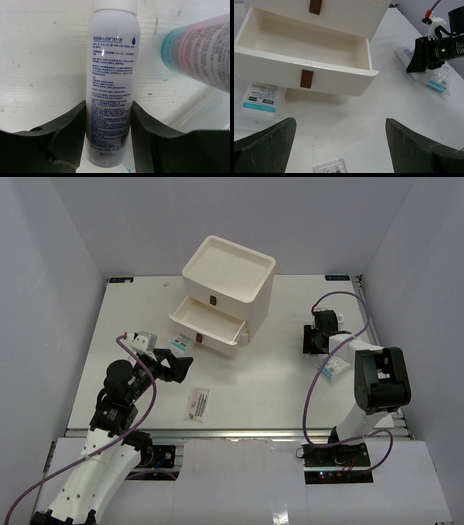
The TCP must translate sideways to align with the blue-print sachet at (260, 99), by seventeen centimetres to the left.
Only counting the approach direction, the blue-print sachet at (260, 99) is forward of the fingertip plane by fourteen centimetres.
